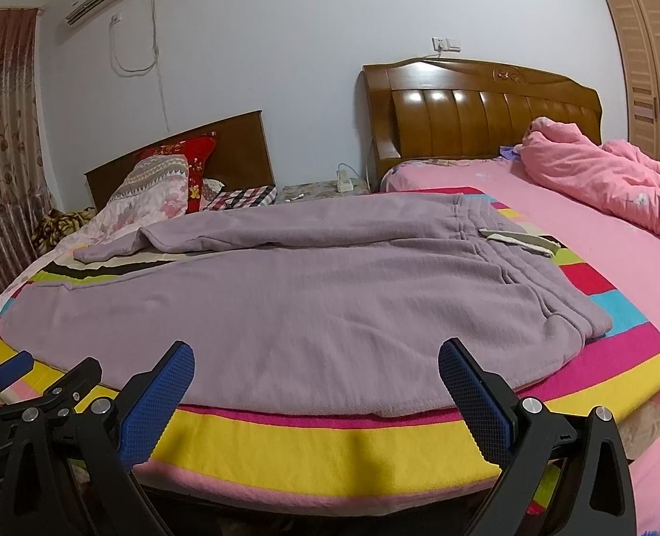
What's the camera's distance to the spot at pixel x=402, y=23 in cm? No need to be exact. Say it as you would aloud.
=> One hundred twenty-three centimetres.
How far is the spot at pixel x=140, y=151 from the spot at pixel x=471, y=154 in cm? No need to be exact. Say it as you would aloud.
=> Two hundred four centimetres.
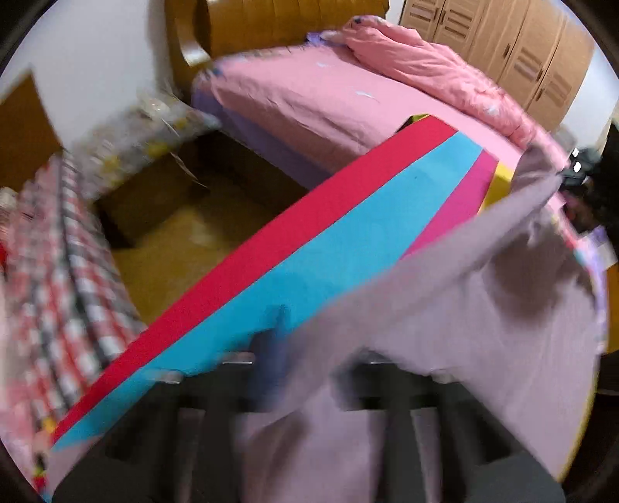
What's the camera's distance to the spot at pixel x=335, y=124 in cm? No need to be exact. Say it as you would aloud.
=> Fifty-one centimetres.
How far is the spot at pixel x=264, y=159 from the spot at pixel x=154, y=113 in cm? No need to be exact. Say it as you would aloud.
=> Forty-seven centimetres.
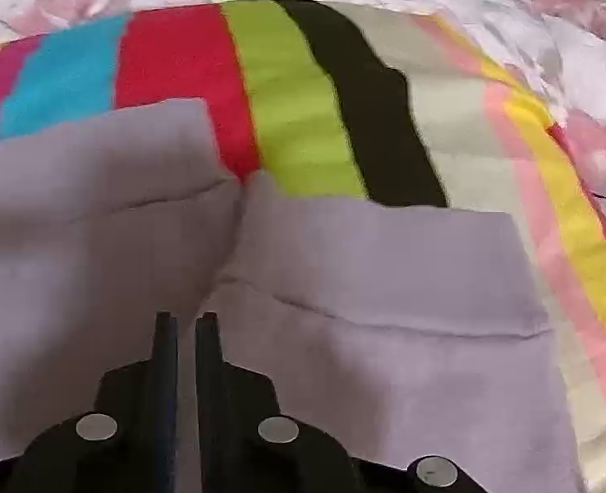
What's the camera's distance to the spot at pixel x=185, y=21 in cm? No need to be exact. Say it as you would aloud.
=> Twenty-nine centimetres.
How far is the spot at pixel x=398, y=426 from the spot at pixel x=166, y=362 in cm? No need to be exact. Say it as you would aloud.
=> Ten centimetres.
